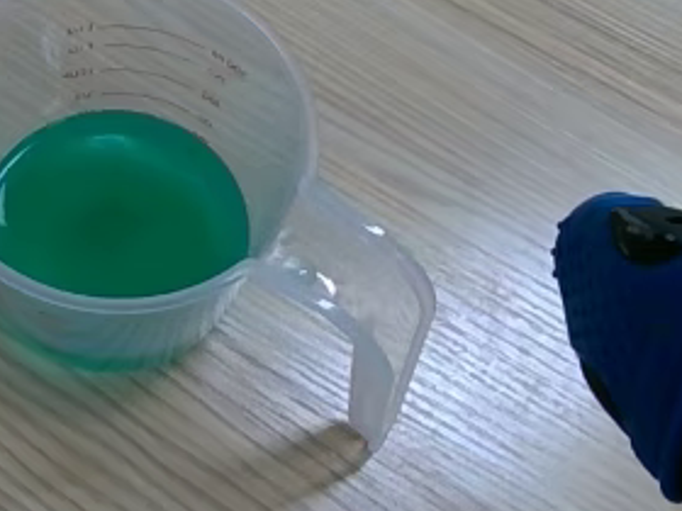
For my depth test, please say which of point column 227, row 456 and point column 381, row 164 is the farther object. Point column 381, row 164
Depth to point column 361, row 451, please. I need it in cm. 29.1 cm
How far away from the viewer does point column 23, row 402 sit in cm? 27.1 cm
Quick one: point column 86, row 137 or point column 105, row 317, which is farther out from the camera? Point column 86, row 137
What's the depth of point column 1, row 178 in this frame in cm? 27.8 cm
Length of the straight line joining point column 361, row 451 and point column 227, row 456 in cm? 4.0 cm
